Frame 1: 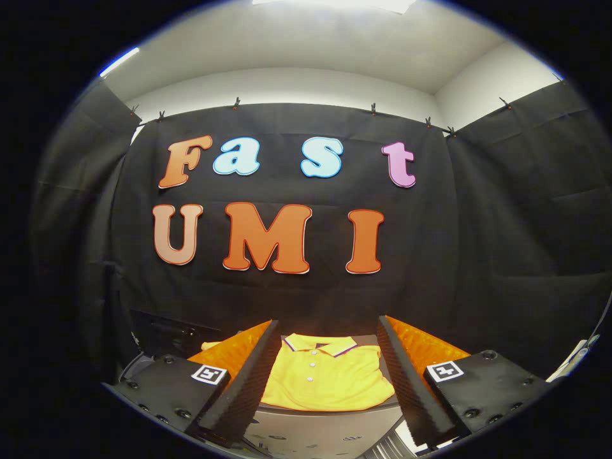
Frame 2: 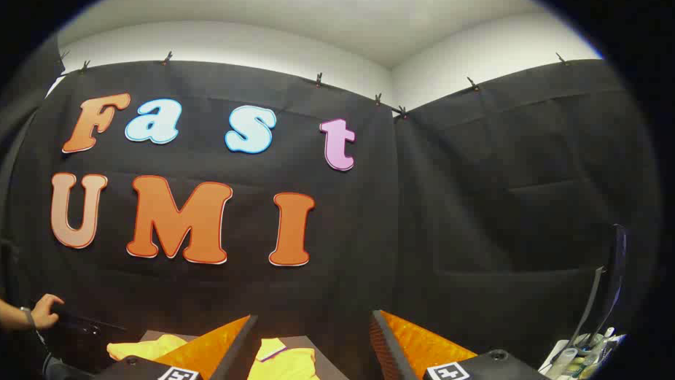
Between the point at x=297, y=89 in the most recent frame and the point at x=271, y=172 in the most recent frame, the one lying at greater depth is the point at x=297, y=89 in the most recent frame.
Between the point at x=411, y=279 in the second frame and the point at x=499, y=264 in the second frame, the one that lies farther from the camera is the point at x=411, y=279 in the second frame.
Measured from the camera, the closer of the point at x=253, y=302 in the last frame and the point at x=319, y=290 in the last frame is the point at x=253, y=302 in the last frame.
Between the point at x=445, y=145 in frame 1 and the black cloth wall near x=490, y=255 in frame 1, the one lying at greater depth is the point at x=445, y=145 in frame 1.
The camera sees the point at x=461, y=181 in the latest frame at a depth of 97 cm.
